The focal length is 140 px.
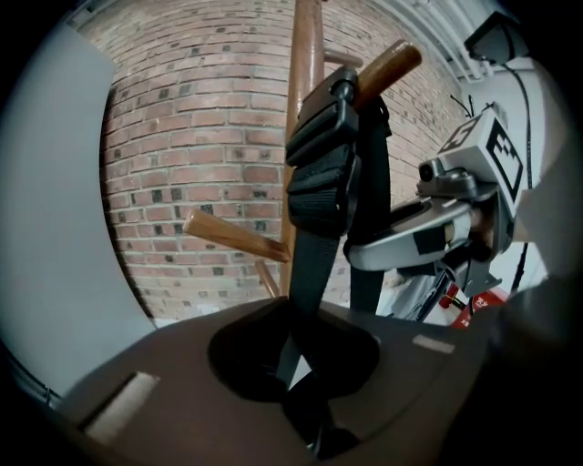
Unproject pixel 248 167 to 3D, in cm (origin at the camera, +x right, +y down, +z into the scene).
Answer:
(-13.1, -20.1, 39.3)

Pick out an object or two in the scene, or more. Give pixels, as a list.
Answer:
- peg [391,63]

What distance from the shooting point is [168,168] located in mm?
325

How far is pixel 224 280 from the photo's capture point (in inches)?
20.24

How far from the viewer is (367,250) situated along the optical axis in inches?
3.78

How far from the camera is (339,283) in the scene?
666 mm

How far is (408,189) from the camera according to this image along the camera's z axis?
0.578 metres

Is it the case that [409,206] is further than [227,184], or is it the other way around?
[227,184]

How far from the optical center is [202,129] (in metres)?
0.315

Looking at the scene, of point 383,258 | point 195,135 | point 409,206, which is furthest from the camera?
point 195,135

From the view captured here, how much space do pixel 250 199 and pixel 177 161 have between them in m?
0.272

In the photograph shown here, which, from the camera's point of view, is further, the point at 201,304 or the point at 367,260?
the point at 201,304

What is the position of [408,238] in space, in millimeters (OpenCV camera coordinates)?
(82, 4, 78)

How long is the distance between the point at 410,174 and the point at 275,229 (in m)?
0.742

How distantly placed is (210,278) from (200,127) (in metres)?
0.538

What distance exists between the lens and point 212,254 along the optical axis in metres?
0.463

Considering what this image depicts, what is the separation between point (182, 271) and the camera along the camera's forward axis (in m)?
0.455

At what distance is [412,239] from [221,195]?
18.19 inches
